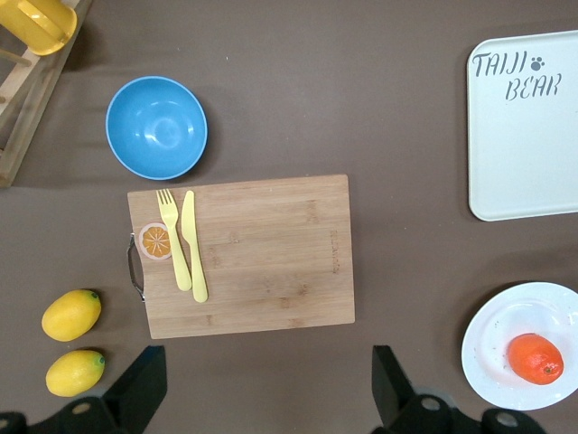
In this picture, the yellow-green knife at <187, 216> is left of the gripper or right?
left
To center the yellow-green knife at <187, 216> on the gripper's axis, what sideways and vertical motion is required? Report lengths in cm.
14.7 to the left, 3.7 up
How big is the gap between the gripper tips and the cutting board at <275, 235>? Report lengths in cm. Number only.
37.4
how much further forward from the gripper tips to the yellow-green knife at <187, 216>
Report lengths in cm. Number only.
36.5
